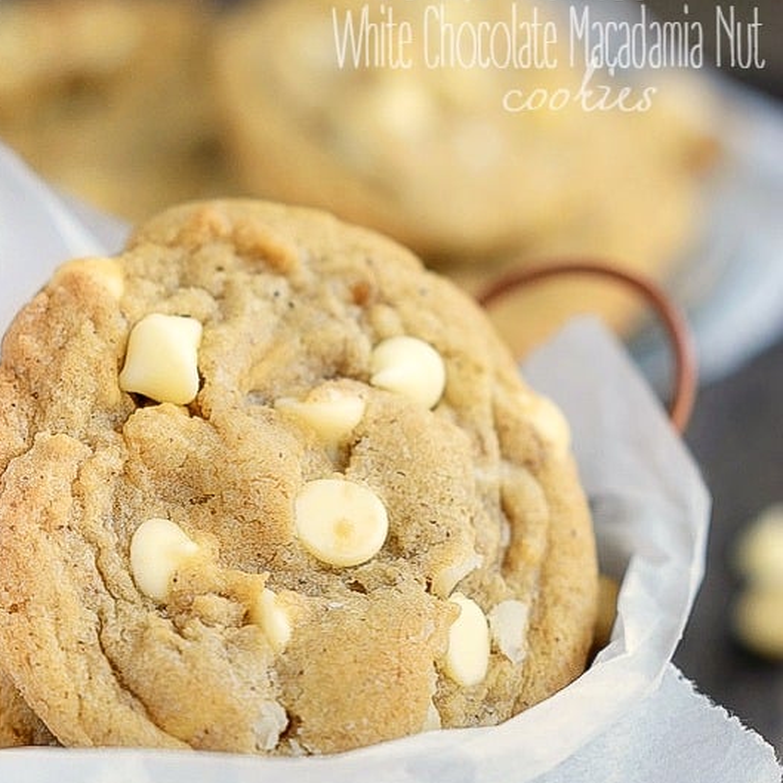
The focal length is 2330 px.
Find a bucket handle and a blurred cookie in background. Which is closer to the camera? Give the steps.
Bucket handle: pixel (638, 287), depth: about 30.4 cm
Blurred cookie in background: pixel (461, 125), depth: about 39.9 cm
Depths: 30.4 < 39.9
Answer: bucket handle
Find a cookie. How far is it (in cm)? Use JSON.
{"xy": [273, 495], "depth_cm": 25.6}
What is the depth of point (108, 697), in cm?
24.6
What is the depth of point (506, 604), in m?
0.263
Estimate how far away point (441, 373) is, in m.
0.271
